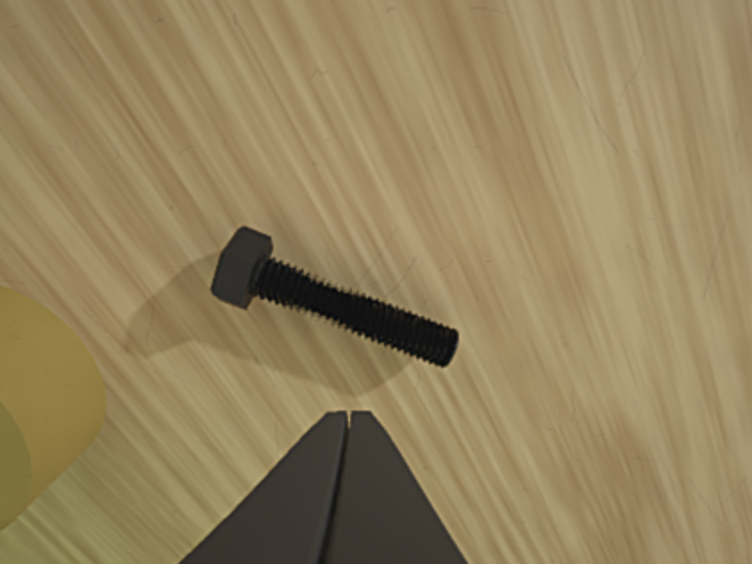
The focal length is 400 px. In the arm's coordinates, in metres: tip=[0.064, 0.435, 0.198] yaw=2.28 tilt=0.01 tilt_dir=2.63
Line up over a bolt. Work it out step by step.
Bolt: at (349, 309)
Spot straight below the gripper: (366, 288)
Gap right in the picture ≈ -0.007 m
Gap up in the picture ≈ -0.002 m
Picture right, in the arm's axes = (cos(yaw), sin(yaw)) = (cos(2.28), sin(2.28)) = (-0.651, 0.759)
Picture up, in the arm's axes = (-sin(yaw), cos(yaw)) = (-0.759, -0.651)
Move = gap right * picture right + gap up * picture up = -0.007 * (-0.651, 0.759) + (-0.002) * (-0.759, -0.651) = (0.006, -0.004) m
Goal = tip + move = (0.064, 0.435) + (0.006, -0.004) = (0.070, 0.431) m
Length of the move = sqrt(0.006^2 + (-0.004)^2) = 0.007 m
Already lined up (within 0.02 m)? 0.007 < 0.02, so yes
